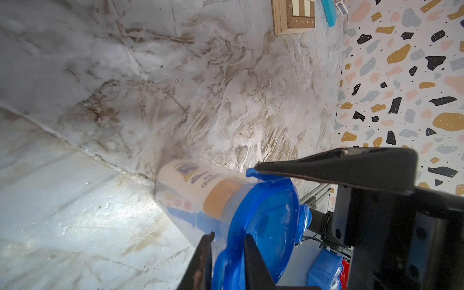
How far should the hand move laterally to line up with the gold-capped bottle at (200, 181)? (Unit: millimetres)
left by 25 mm
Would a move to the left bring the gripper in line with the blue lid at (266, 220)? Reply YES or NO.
NO
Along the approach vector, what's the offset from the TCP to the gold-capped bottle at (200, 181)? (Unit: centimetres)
around 5.3 cm
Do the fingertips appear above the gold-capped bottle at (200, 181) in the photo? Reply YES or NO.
NO
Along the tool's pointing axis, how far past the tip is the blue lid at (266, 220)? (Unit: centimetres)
around 1.9 cm
